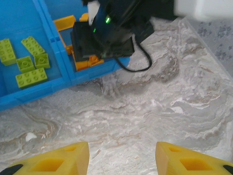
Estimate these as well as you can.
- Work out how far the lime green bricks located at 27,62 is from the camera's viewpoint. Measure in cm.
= 36.2
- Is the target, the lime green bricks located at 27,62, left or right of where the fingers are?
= left
